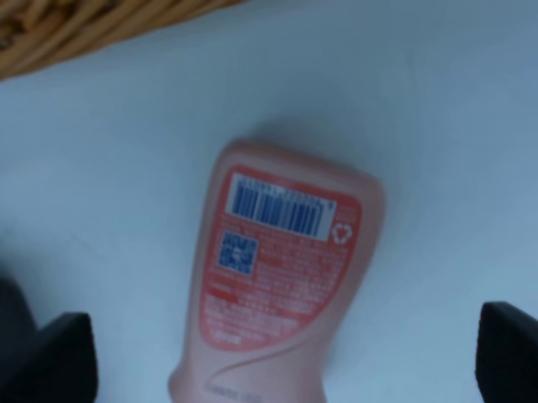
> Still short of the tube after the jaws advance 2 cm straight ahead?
Yes.
